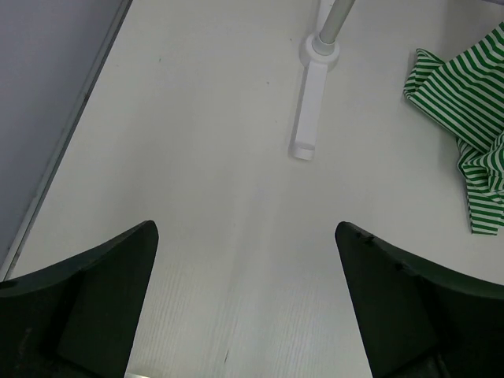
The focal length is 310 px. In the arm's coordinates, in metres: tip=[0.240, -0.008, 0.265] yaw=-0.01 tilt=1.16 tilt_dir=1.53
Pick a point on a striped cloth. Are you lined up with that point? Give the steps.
Striped cloth: at (459, 92)
Where the gripper would land if lowered straight down: (236, 263)
Gap right in the image ≈ 0.309 m
Gap up in the image ≈ 0.236 m
Image right, in the arm's axes = (cos(yaw), sin(yaw)) = (cos(-0.01), sin(-0.01)) = (1.000, -0.010)
Image up, in the arm's axes = (-sin(yaw), cos(yaw)) = (0.010, 1.000)
Move = gap right × image right + gap up × image up = 0.309 × (1.000, -0.010) + 0.236 × (0.010, 1.000) = (0.311, 0.233) m
Target = tip + move = (0.240, -0.008) + (0.311, 0.233) = (0.551, 0.225) m
Distance to move = √(0.311² + 0.233²) = 0.389 m
Lined up (within 0.02 m)? 0.389 ≥ 0.02, so no
